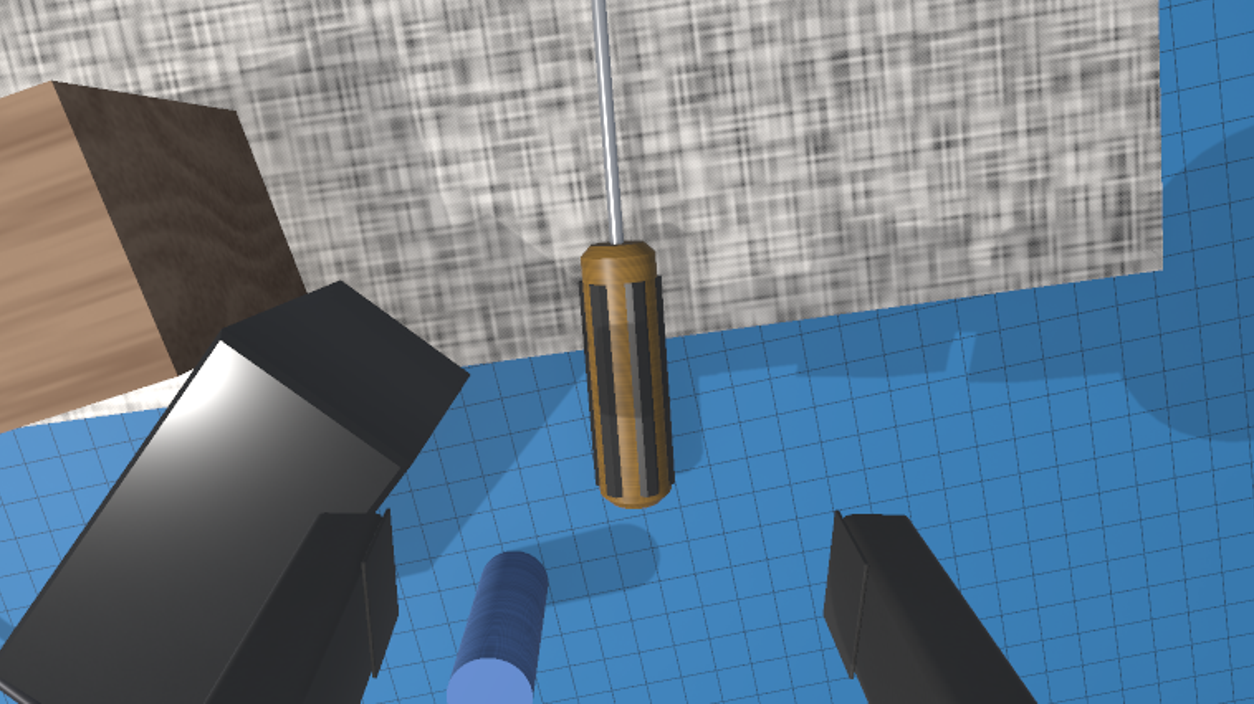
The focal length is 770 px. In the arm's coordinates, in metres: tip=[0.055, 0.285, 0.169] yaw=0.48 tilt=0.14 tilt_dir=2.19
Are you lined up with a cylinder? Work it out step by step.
Cylinder: at (502, 633)
Going straight down, the gripper lands at: (609, 432)
Offset right in the image ≈ -0.028 m
Offset up in the image ≈ -0.047 m
Image right, in the arm's axes = (cos(yaw), sin(yaw)) = (cos(0.48), sin(0.48)) = (0.887, 0.462)
Image up, in the arm's axes = (-sin(yaw), cos(yaw)) = (-0.462, 0.887)
Move = offset right × image right + offset up × image up = -0.028 × (0.887, 0.462) + (-0.047) × (-0.462, 0.887) = (-0.003, -0.055) m
New position = tip + move = (0.055, 0.285) + (-0.003, -0.055) = (0.052, 0.230) m
Distance to move = √((-0.003)² + (-0.055)²) = 0.055 m
Lined up (within 0.02 m)? 0.055 ≥ 0.02, so no
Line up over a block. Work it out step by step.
Block: at (230, 499)
Going straight down, the gripper lands at: (609, 432)
Offset right in the image ≈ -0.080 m
Offset up in the image ≈ 0.003 m
Image right, in the arm's axes = (cos(yaw), sin(yaw)) = (cos(0.48), sin(0.48)) = (0.887, 0.462)
Image up, in the arm's axes = (-sin(yaw), cos(yaw)) = (-0.462, 0.887)
Move = offset right × image right + offset up × image up = -0.080 × (0.887, 0.462) + 0.003 × (-0.462, 0.887) = (-0.072, -0.034) m
New position = tip + move = (0.055, 0.285) + (-0.072, -0.034) = (-0.017, 0.251) m
Distance to move = √((-0.072)² + (-0.034)²) = 0.080 m
Lined up before the move (within 0.02 m)? 0.080 ≥ 0.02, so no
